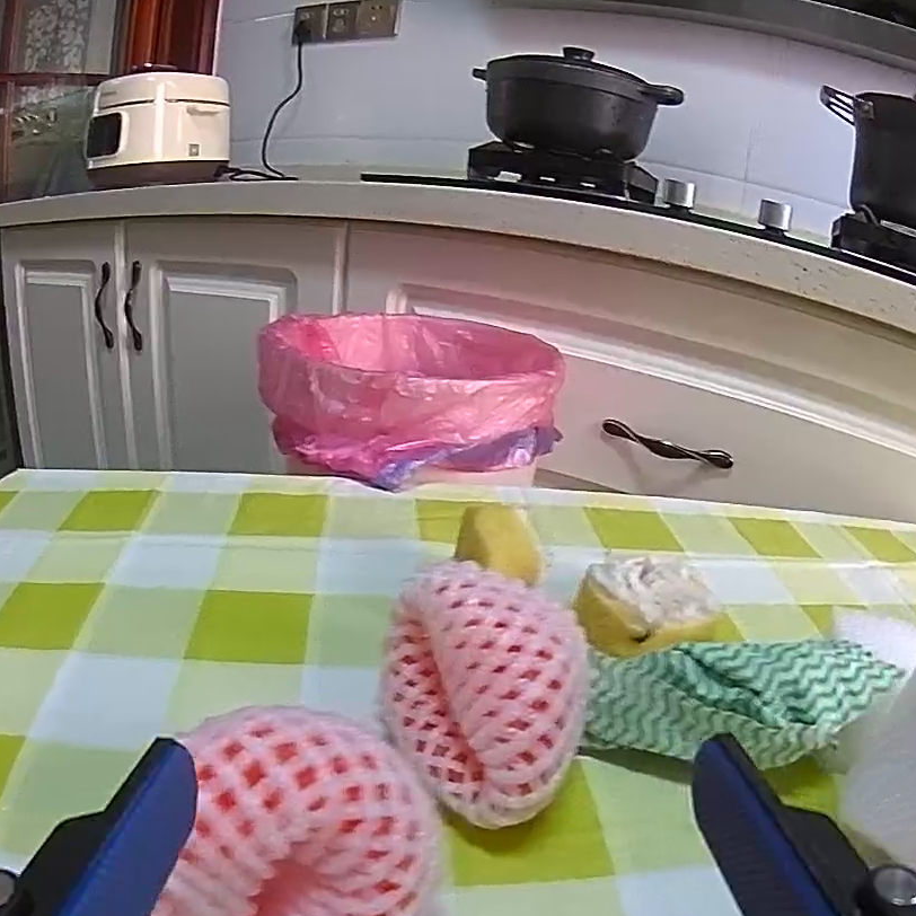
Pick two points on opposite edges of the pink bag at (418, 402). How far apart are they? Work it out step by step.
True size ≈ 22.0 cm
Endpoints: (263, 402), (554, 402)
Apparent size = 554 - 263 = 291 px
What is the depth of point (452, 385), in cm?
45.9
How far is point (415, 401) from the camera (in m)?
0.460
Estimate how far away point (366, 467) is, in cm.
46.9
